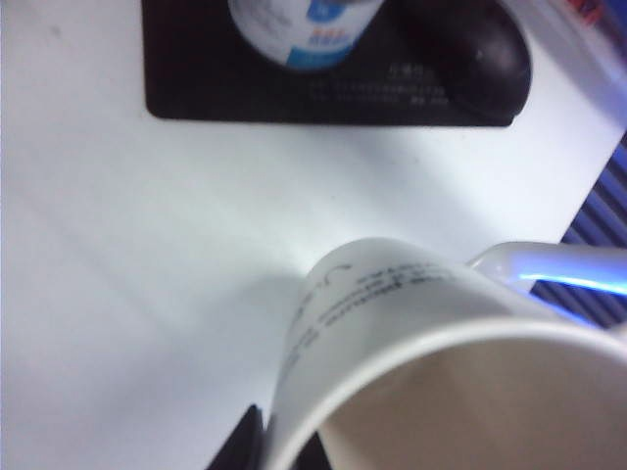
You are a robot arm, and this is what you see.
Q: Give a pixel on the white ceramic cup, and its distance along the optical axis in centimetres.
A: (392, 313), 10.0 cm
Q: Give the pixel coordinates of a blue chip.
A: I can't find the blue chip in this picture.
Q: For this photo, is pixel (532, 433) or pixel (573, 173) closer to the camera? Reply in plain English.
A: Of pixel (532, 433) and pixel (573, 173), the one in front from the camera's view is pixel (532, 433).
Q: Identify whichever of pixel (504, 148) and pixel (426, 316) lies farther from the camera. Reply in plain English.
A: Between pixel (504, 148) and pixel (426, 316), the one lying at greater depth is pixel (504, 148).
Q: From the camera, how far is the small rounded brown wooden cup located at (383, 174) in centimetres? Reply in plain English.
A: I don't see the small rounded brown wooden cup anywhere in the frame.
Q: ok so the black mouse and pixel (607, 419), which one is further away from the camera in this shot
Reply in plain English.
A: Of the pair the black mouse and pixel (607, 419), the one farther out is the black mouse.
